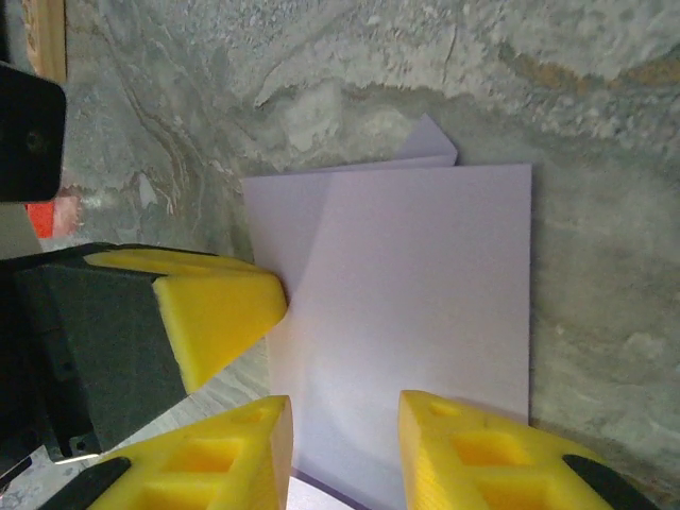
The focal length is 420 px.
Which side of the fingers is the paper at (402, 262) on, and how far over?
right by 1.4 cm
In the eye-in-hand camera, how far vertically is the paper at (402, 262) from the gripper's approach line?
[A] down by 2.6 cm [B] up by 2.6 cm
B
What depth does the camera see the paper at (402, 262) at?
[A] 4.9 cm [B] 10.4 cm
B
